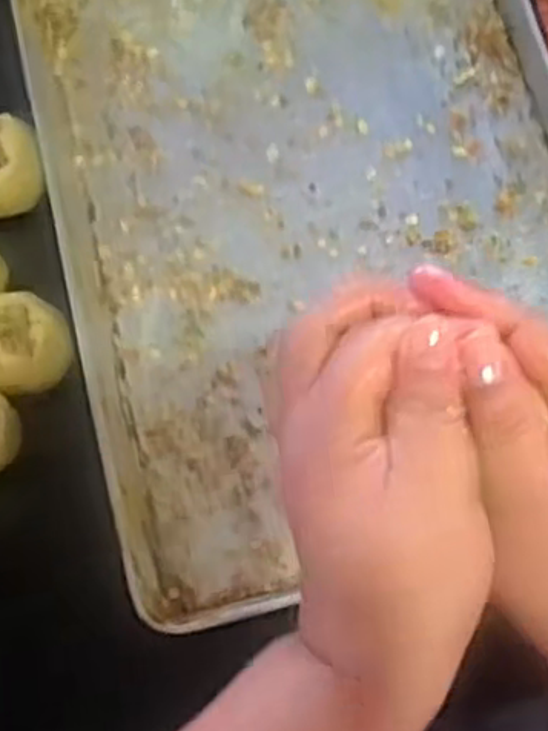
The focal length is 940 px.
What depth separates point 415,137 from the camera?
772mm

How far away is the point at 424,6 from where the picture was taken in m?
0.797

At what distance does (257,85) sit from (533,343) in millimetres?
559

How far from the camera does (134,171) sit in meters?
0.796

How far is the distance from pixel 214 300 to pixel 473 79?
28.6 cm

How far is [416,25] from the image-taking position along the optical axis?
2.614ft

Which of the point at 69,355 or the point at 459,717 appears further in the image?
the point at 69,355

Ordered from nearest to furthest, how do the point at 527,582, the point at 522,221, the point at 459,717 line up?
the point at 527,582 → the point at 459,717 → the point at 522,221

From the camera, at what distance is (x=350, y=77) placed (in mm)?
796

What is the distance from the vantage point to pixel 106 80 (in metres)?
0.825

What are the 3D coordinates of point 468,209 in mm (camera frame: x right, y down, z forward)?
(158, -126, 741)

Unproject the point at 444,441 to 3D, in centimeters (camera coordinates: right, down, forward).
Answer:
(5.3, 2.4, 28.7)

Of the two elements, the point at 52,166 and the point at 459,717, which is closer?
the point at 459,717

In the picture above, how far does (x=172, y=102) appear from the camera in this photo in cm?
81.4

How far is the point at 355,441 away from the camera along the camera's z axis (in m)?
0.293

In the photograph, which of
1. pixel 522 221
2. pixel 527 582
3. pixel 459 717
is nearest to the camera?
pixel 527 582

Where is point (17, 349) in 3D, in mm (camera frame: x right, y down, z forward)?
(-185, -12, 718)

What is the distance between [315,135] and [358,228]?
3.59 inches

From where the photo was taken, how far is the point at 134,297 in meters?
0.756

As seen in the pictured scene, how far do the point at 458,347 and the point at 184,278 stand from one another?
1.597 ft

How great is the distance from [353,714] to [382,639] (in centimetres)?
2.5

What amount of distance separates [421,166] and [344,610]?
54.5 cm
